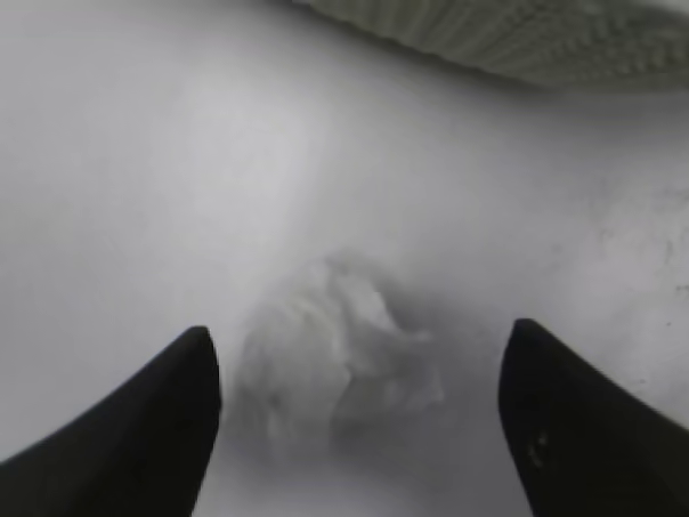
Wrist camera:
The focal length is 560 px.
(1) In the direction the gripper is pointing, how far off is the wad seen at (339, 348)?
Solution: 1.7 in
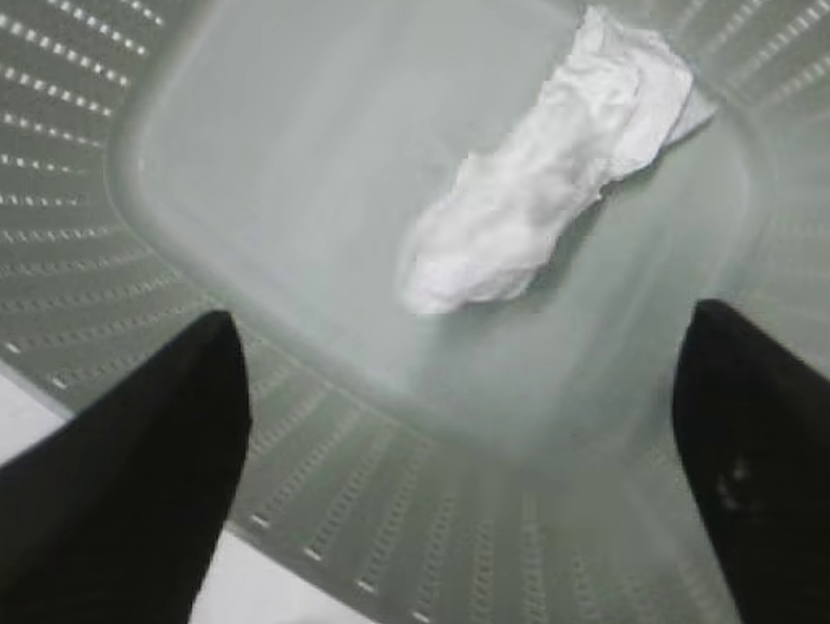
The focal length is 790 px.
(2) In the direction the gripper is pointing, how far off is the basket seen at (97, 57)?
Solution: 4.6 in
